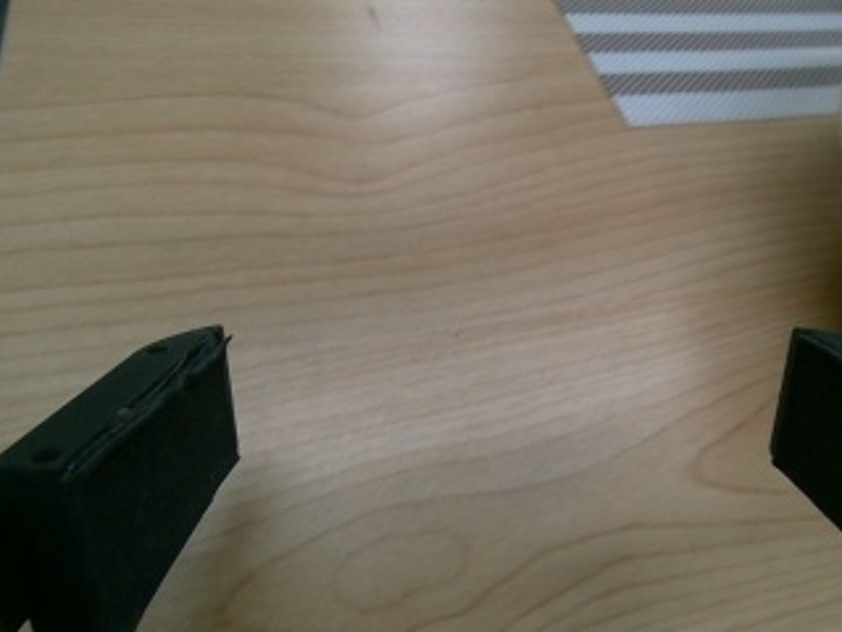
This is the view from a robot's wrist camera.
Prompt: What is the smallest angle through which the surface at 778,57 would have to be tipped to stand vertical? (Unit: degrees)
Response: Roughly 89 degrees.

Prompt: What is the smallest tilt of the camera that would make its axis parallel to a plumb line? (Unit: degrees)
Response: Roughly 31 degrees.

